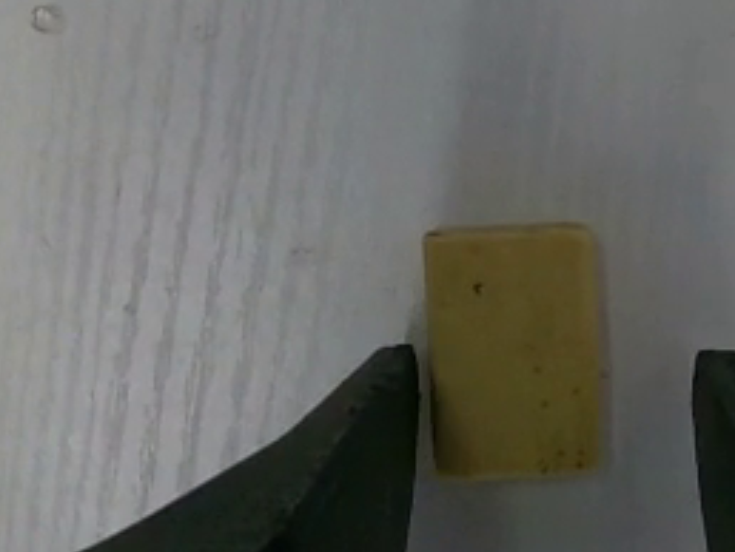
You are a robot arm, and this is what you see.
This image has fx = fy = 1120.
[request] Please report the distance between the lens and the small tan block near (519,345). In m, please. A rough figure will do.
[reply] Approximately 0.14 metres.
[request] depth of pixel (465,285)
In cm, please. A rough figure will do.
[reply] Approximately 14 centimetres.
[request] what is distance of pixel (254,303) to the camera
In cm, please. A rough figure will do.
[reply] Approximately 16 centimetres.
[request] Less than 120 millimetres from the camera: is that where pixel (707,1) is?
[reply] No.
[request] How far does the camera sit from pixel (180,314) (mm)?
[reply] Approximately 160 millimetres.
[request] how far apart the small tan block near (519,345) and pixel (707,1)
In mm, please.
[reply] Approximately 53 millimetres.
